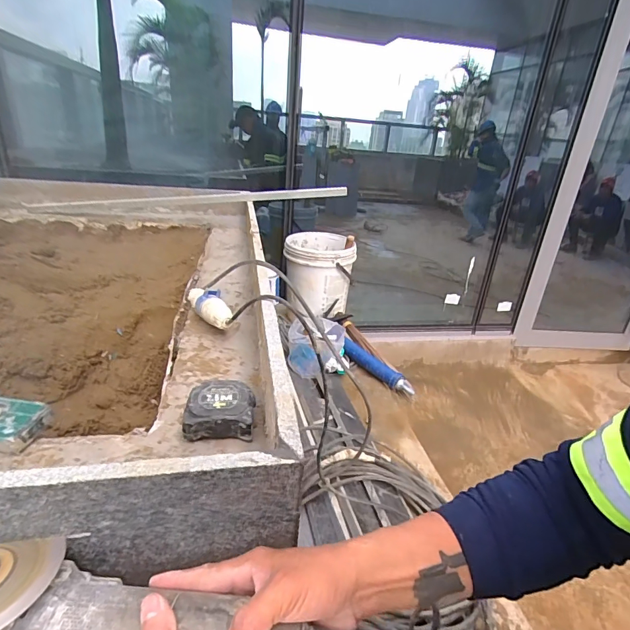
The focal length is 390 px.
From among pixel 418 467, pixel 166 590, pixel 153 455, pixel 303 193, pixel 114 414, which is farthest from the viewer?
pixel 303 193

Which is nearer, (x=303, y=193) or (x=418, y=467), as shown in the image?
(x=418, y=467)

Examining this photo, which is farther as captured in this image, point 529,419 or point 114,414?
point 529,419

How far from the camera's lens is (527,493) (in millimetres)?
338

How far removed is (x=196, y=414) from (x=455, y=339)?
242.2 cm

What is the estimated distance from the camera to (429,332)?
8.401 ft

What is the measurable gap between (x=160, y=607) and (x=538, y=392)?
2792 mm

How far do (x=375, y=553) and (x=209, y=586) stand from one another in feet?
0.44

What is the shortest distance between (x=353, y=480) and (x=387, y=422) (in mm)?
346

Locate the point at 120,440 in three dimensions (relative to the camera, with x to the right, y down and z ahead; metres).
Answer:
(-0.234, 0.151, 0.476)

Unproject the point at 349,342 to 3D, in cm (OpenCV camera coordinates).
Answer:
(12.8, 10.3, 146.2)

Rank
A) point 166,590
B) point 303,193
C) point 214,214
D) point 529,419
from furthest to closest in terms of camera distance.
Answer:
1. point 529,419
2. point 214,214
3. point 303,193
4. point 166,590

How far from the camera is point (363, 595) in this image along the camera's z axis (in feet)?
1.00

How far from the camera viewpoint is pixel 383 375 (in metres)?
1.36

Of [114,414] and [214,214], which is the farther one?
[214,214]

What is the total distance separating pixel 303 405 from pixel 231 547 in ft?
2.42

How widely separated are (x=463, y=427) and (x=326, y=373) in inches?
49.80

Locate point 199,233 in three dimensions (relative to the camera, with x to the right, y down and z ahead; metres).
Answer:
(-0.444, -0.312, 1.520)

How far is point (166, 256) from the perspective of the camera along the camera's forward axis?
1333 millimetres

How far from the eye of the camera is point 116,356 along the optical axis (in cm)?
88.1

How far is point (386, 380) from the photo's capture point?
134.3 centimetres

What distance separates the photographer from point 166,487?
0.32 meters

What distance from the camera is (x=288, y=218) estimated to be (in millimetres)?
2412
